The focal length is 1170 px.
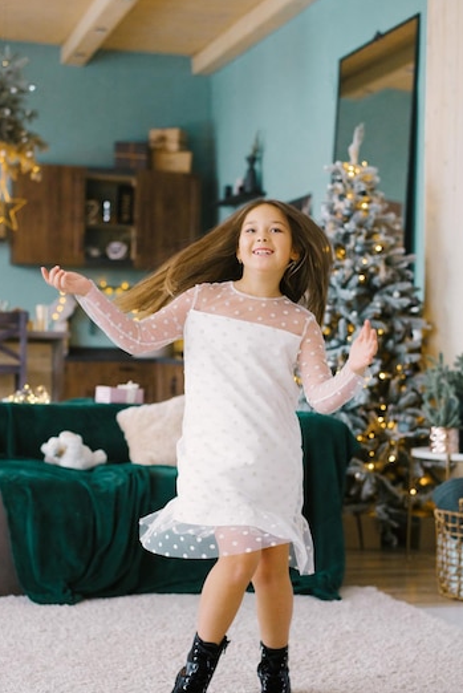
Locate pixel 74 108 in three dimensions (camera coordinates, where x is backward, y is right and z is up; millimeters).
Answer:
(-9256, -1238, 1883)

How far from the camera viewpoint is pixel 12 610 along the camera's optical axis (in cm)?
377

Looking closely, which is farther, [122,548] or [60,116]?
[60,116]

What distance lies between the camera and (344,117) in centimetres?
686

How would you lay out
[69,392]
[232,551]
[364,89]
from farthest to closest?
[69,392] > [364,89] > [232,551]

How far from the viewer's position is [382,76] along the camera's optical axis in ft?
21.1

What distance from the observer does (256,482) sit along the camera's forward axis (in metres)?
2.53

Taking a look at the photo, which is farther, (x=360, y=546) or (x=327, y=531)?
(x=360, y=546)

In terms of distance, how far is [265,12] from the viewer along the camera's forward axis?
7.87 metres

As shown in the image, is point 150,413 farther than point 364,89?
No

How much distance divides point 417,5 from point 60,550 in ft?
11.7

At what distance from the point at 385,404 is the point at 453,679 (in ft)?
8.20

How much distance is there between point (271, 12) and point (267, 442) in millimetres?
5767

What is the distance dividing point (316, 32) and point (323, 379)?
17.4 ft

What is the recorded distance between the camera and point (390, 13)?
21.0ft

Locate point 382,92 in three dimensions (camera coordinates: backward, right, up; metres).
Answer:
(-6.41, 0.83, 1.39)

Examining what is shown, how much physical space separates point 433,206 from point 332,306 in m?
0.68

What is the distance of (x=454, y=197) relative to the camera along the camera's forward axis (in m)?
5.36

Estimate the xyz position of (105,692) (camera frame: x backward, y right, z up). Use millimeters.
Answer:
(-2788, -303, -830)

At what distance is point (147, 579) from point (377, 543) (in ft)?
5.47

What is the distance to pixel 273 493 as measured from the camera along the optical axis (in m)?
2.55

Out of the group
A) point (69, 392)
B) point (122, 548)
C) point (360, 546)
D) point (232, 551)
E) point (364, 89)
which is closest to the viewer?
point (232, 551)

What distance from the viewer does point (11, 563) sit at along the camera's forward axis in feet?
13.2
